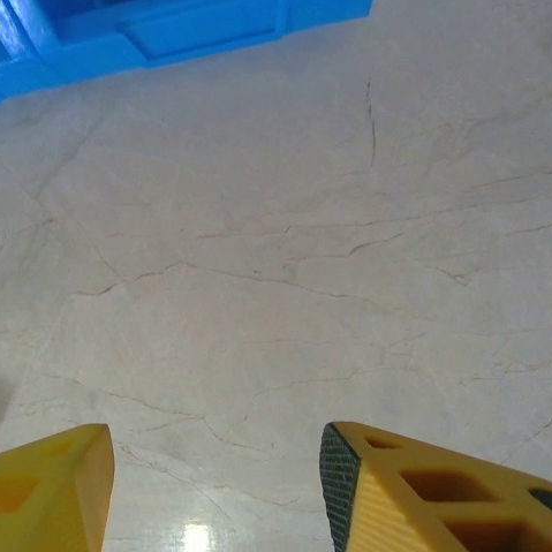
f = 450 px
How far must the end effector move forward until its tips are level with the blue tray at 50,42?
For the fingertips to be even with the blue tray at 50,42, the arm must advance 6.3 inches.
